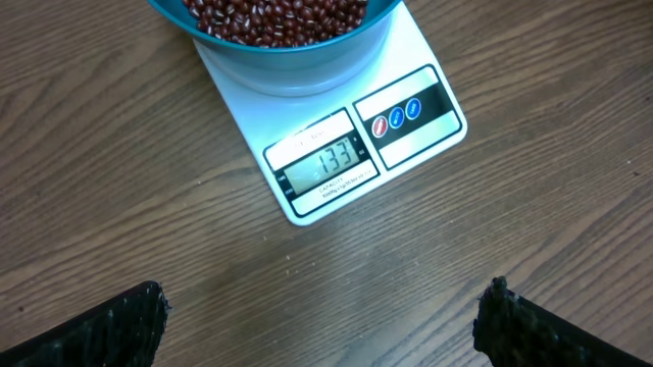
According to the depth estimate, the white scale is 237mm from the camera.
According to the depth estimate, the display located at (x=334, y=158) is 237mm from the camera.
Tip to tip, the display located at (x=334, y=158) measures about 51mm.
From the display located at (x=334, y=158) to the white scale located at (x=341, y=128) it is 22mm.
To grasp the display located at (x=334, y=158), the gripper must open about 20mm.
